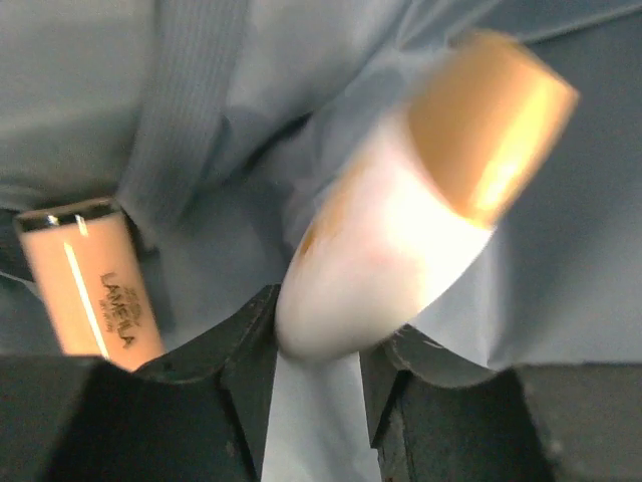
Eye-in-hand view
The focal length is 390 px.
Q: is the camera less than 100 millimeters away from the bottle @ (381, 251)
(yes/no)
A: Yes
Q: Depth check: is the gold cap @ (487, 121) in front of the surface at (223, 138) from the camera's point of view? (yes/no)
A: Yes
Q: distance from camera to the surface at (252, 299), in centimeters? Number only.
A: 12.6
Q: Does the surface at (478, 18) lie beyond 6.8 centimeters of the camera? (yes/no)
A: Yes
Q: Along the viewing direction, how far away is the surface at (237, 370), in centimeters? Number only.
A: 7.6
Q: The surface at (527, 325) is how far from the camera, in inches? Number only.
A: 7.3
